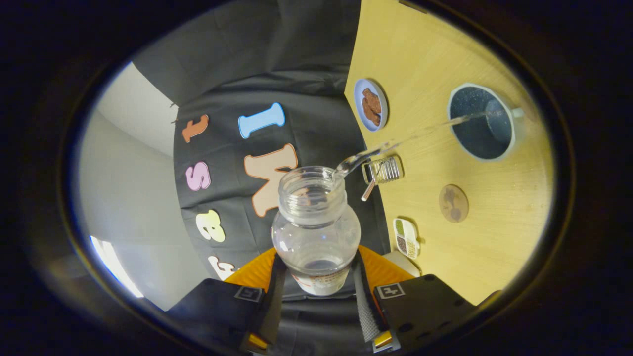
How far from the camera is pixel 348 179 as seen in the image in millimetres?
772

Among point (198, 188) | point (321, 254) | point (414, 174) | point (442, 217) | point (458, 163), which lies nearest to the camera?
point (321, 254)

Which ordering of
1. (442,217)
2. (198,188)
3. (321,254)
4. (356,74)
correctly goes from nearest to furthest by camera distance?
1. (321,254)
2. (442,217)
3. (356,74)
4. (198,188)

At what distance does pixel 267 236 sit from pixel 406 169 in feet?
2.496

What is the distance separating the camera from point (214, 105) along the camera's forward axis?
0.818 m

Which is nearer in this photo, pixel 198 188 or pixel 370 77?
pixel 370 77

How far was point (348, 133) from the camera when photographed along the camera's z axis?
78.0cm

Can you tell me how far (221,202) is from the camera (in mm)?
828

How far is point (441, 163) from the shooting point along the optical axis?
25.2 centimetres

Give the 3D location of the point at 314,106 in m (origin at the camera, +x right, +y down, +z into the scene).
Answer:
(-0.035, -0.480, 0.784)

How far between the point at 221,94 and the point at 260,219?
99.4cm

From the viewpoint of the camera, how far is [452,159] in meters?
0.218

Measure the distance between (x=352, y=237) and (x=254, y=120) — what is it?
0.947m

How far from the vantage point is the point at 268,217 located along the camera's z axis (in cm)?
80.7

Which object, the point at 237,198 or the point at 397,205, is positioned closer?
the point at 397,205

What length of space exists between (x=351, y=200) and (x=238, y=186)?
0.610m

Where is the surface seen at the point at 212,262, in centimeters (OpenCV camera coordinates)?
(-78.0, 64.6, 83.9)

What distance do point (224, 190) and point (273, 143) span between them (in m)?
0.420

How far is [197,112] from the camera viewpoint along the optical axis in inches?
32.96

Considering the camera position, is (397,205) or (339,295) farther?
(339,295)

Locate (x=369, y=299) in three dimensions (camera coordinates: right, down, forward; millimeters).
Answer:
(25, 69, 60)

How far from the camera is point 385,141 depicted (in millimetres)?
474

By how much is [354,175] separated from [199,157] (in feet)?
3.231
